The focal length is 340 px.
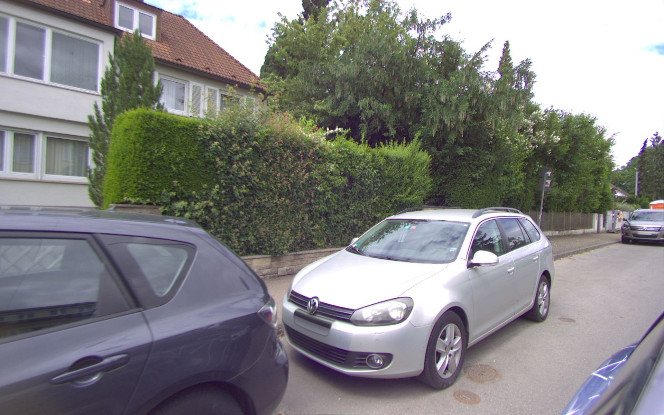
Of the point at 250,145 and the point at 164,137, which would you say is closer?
the point at 164,137

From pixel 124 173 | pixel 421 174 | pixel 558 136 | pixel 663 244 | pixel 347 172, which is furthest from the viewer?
pixel 663 244

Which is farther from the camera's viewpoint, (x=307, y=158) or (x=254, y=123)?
(x=307, y=158)

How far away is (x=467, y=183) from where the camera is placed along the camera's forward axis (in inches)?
407

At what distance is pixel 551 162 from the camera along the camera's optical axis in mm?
14356

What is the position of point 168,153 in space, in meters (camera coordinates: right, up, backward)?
(-2.27, 0.69, -4.91)

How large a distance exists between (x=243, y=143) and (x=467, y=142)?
24.5 ft

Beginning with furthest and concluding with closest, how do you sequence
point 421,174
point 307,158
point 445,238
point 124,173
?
point 421,174
point 307,158
point 445,238
point 124,173

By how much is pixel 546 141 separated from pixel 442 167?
17.7 feet

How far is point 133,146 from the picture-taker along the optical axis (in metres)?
4.74

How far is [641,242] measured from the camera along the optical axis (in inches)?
623

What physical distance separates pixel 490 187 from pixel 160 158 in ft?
31.7

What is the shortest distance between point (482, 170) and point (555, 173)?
251 inches

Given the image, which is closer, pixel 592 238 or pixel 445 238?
pixel 445 238

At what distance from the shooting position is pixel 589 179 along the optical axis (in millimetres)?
18357

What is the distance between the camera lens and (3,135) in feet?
32.7

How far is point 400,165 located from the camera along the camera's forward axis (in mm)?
8236

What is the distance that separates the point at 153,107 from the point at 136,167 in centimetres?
90

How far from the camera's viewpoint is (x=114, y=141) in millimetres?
4987

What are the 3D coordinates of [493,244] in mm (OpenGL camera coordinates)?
(1940, -461, -4020)

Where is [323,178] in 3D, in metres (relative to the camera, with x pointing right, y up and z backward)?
(-0.08, 0.50, -6.98)

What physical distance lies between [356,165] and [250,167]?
244 cm

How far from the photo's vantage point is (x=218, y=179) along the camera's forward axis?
5.48 meters
